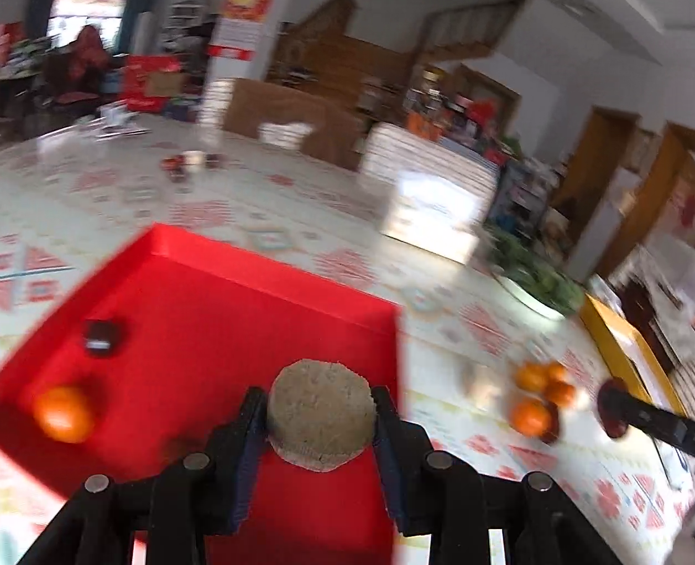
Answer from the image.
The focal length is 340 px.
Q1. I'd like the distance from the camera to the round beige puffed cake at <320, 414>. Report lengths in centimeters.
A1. 10.1cm

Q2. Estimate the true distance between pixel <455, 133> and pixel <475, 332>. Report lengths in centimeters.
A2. 290.8cm

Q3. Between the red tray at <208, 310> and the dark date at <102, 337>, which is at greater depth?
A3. the red tray

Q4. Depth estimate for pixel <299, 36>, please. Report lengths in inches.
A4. 118.5in

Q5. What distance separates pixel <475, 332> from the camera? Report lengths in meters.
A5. 0.375m

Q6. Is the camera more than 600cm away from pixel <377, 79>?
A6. no

